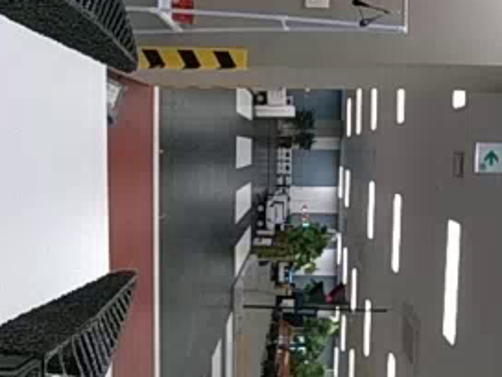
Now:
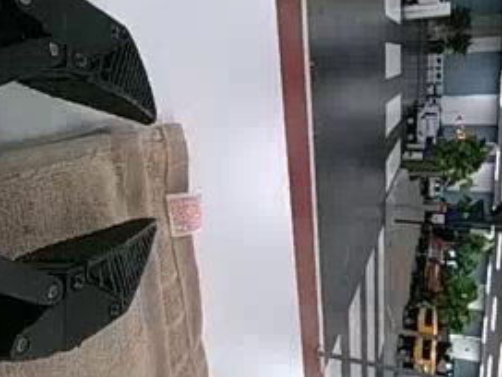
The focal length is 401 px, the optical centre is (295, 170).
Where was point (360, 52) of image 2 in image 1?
[211, 143]
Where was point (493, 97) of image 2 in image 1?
[333, 189]
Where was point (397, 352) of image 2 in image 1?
out of view
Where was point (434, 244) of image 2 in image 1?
[284, 331]
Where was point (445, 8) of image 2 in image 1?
[290, 110]
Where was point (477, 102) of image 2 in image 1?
[320, 193]
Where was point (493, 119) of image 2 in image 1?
[334, 208]
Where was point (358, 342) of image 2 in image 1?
out of view
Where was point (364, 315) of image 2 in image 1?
out of view
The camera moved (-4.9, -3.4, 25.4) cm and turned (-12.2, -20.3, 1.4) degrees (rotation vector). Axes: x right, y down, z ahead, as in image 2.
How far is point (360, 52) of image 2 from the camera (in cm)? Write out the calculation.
Same point in image 1: (211, 143)
Lens distortion: small
With the camera's turn undone = (211, 143) rotated by (12.2, 20.3, -1.4) degrees = (353, 55)
Shift in x = 353 − 360 = -7 px, too small to triangulate
Estimated depth ≈ 455.8 cm
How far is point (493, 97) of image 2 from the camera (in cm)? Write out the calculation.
Same point in image 1: (333, 189)
Lens distortion: small
With the camera's turn undone = (333, 189) rotated by (12.2, 20.3, -1.4) degrees = (490, 97)
Shift in x = 490 − 493 = -3 px, too small to triangulate
Estimated depth ≈ 1396.5 cm
